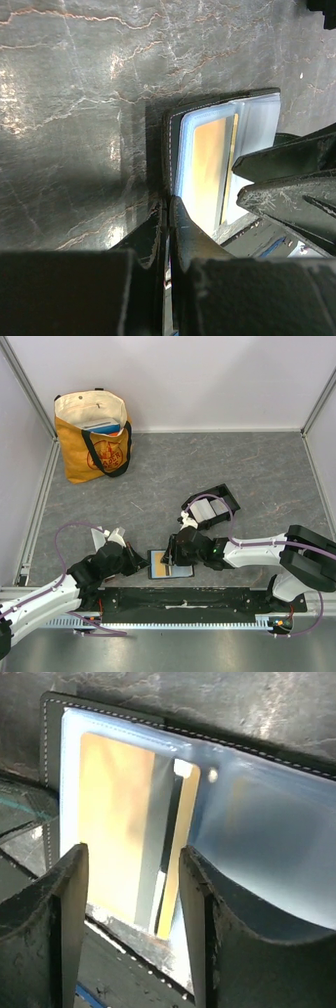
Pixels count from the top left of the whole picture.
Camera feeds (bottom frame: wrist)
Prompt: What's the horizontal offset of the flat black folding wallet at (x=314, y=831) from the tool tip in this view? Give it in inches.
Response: 2.4 inches to the right, approximately.

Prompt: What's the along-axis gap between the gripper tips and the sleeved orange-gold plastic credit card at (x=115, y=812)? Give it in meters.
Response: Around 0.021 meters to go.

